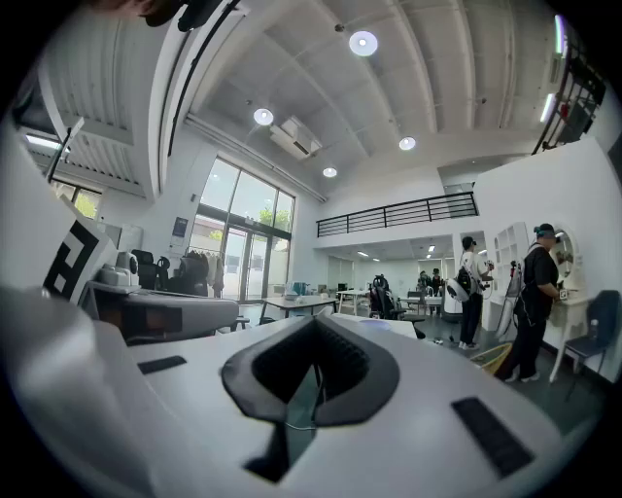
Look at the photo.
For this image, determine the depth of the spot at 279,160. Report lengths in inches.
The spot at 279,160 sits about 200.0 inches away.
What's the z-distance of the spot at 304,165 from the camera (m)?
Roughly 6.276 meters.
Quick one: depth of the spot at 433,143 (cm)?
Estimated at 396.1 centimeters.
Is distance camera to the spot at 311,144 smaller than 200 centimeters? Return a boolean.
False
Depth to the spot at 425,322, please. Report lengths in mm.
Approximately 2917 millimeters.
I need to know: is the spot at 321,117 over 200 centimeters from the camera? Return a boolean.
True
